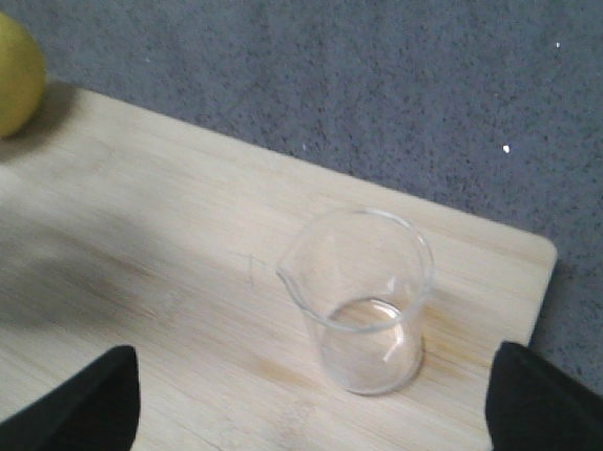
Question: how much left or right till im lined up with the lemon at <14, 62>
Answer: Left: 0.175 m

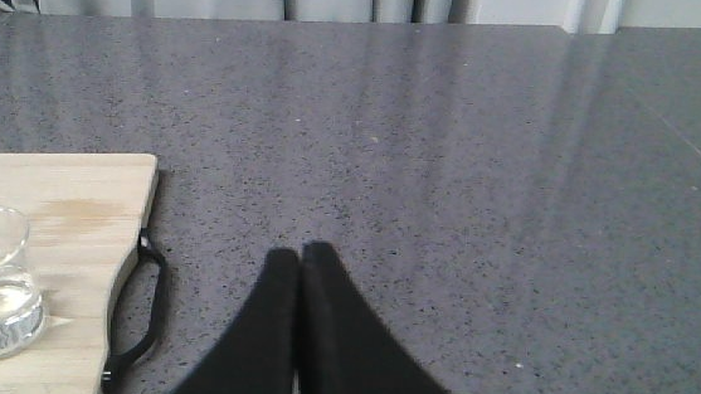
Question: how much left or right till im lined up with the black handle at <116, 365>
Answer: Left: 0.093 m

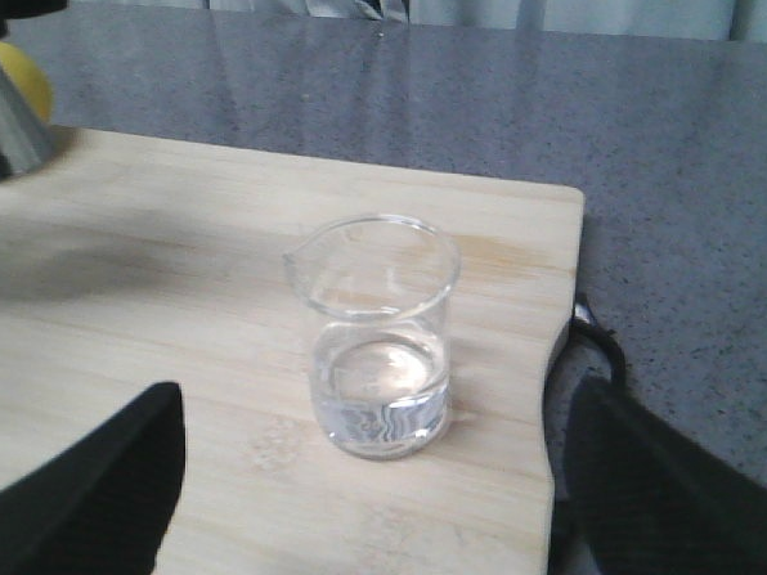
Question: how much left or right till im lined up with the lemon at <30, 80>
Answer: Left: 0.195 m

